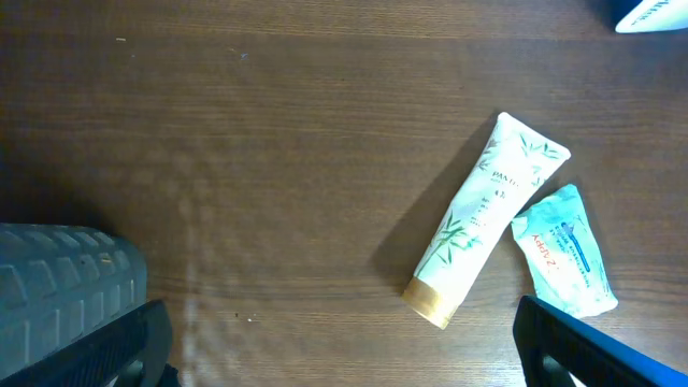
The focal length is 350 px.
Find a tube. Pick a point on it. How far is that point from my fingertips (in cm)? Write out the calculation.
Where the fingertips would meet: at (341, 318), depth ≈ 9.5 cm
Tube: at (521, 157), depth ≈ 33.1 cm
Forward = object depth − fingertip depth = 33.1 − 9.5 = 23.6 cm
Right of the fingertips ≈ 16.9 cm
Down from the fingertips ≈ -6.9 cm
Total distance = √(forward² + right² + down²) = √(23.6² + 16.9² + (-6.9)²) = 29.8 cm
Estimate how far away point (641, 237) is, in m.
0.356
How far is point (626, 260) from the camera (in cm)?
35.5
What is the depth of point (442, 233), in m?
0.329
